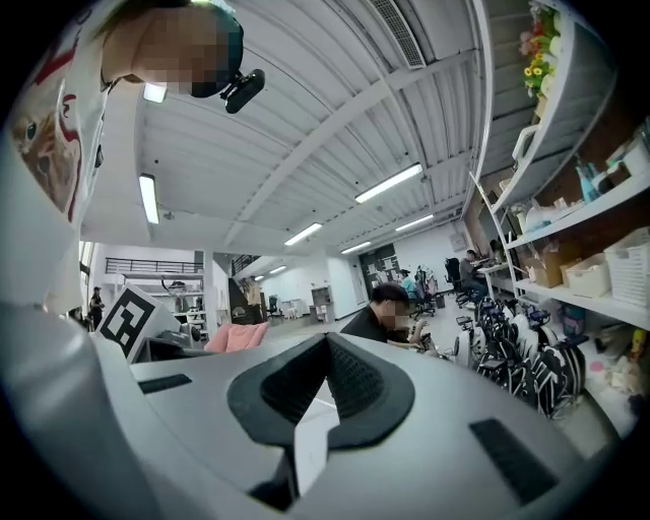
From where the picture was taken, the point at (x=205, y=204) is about 228 cm away.
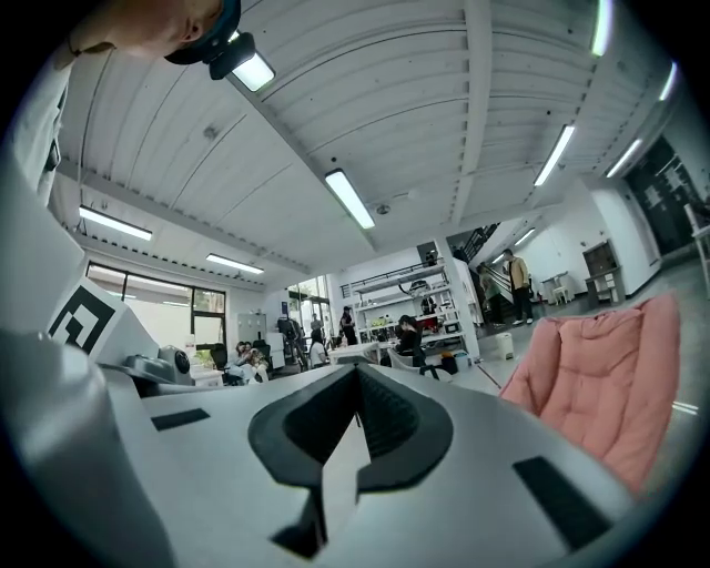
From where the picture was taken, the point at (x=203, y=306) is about 345 cm away.
